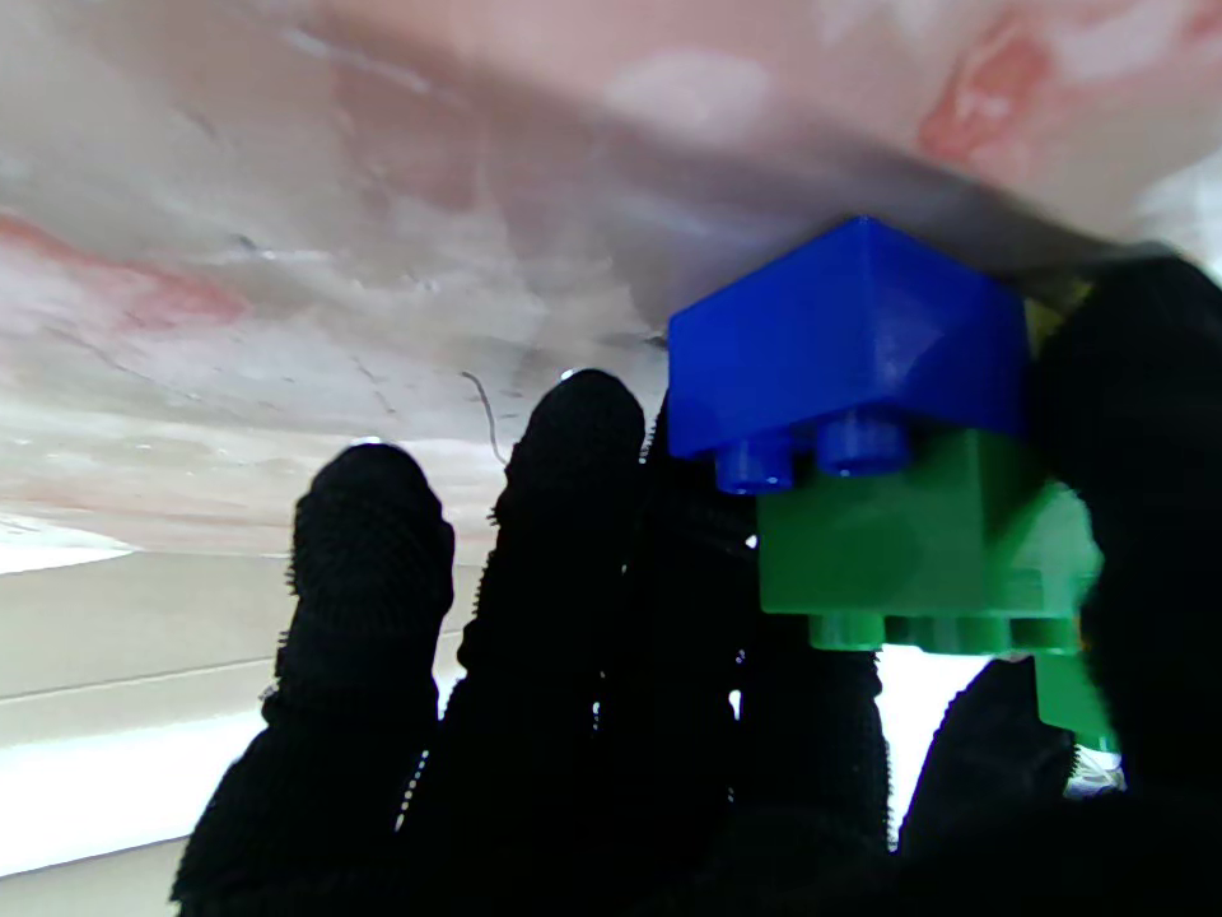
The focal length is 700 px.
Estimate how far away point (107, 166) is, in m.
0.064
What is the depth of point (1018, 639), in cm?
7.8
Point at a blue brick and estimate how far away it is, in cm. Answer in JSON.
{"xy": [861, 345], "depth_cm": 6.6}
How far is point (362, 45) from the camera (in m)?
0.051
